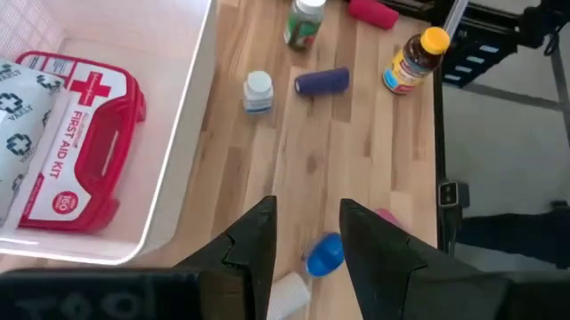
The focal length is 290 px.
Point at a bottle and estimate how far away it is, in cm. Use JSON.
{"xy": [419, 58], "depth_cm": 51.2}
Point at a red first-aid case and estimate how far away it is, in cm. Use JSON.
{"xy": [72, 204], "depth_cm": 36.4}
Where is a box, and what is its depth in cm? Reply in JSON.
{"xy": [123, 34], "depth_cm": 49.3}
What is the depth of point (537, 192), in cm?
162.5
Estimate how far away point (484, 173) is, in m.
1.597
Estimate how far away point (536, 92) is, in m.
1.847
